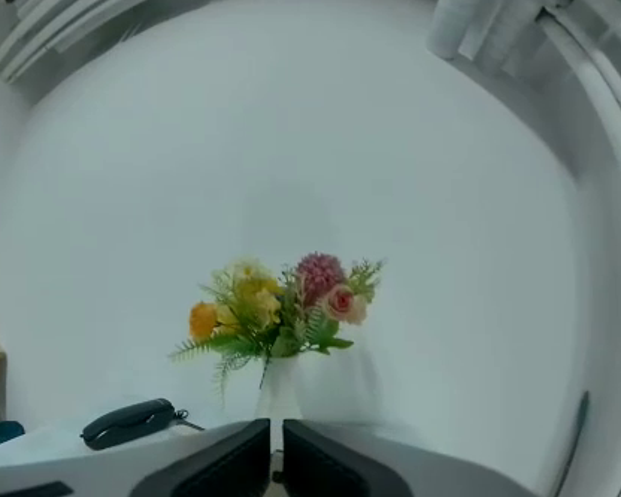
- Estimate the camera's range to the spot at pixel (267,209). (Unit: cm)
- Approximately 54.7 cm.
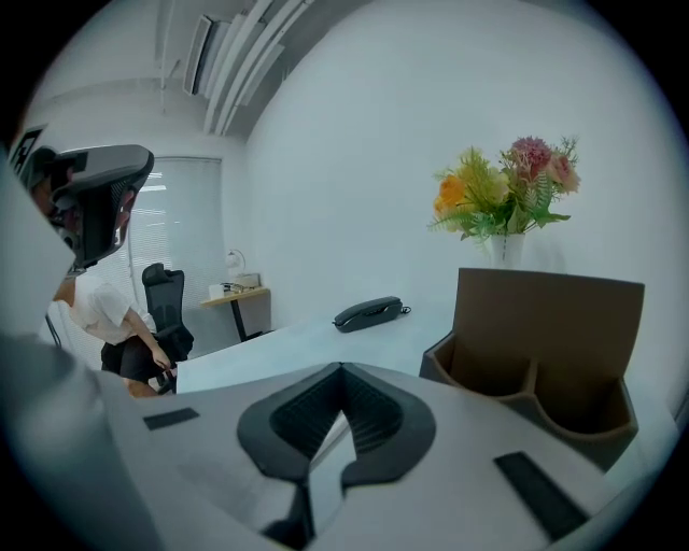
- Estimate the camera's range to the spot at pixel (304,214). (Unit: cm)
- Approximately 83.8 cm.
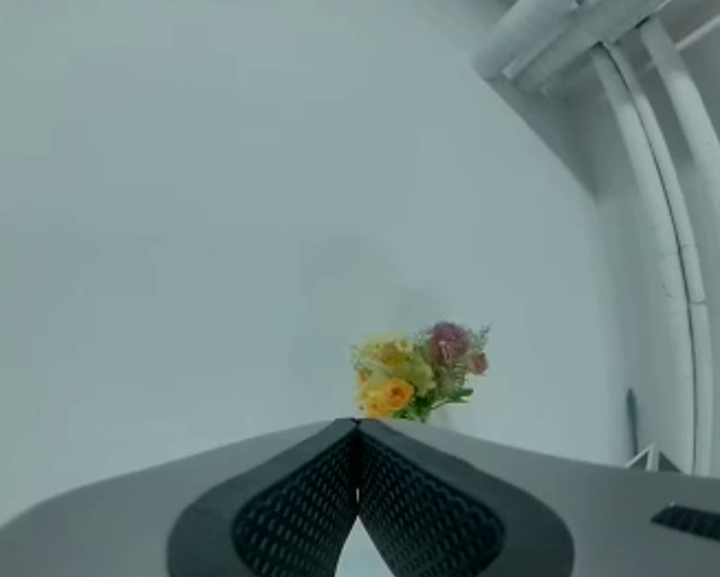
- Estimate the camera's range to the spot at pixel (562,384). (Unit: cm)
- Approximately 89.7 cm.
